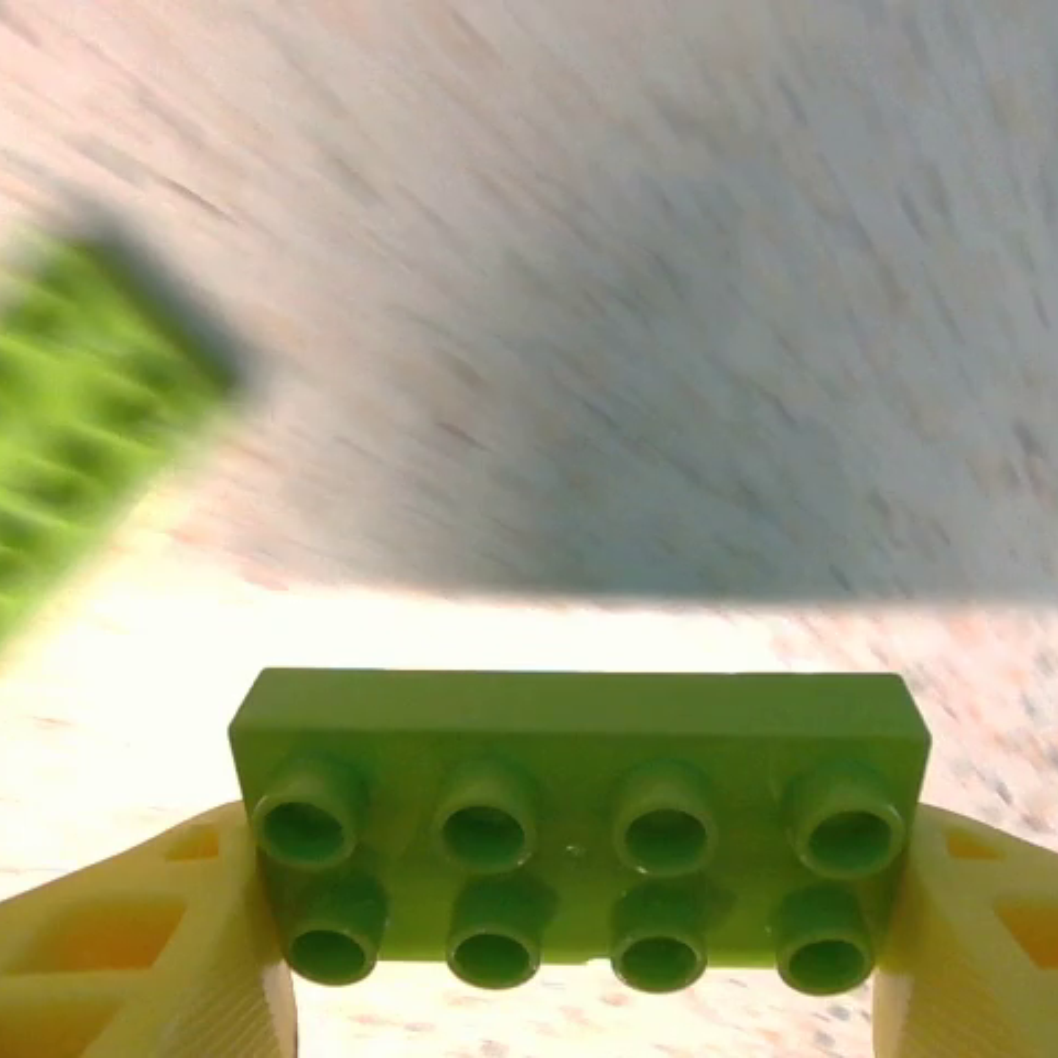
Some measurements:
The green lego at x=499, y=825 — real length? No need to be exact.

About 2 in.

